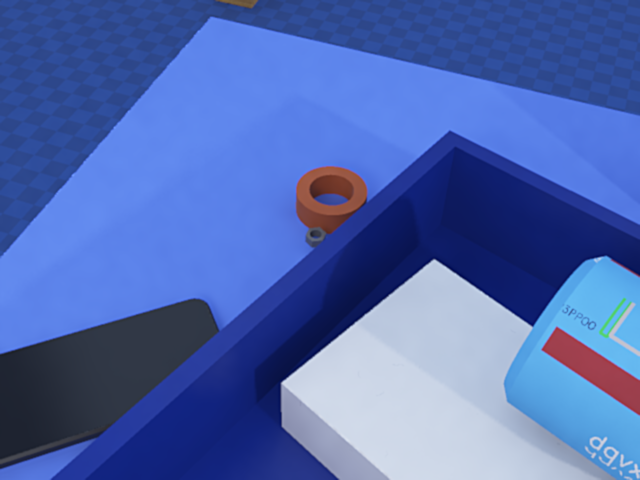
### Which is the more distant of the spot at (51, 295) and the spot at (514, 444)?
the spot at (51, 295)

### The nut at (315, 233) is how far from the camera in cm?
approx. 57.5 centimeters

### How far does the spot at (573, 427) lie from the point of view of this shot in cm?
approx. 36.8 centimeters

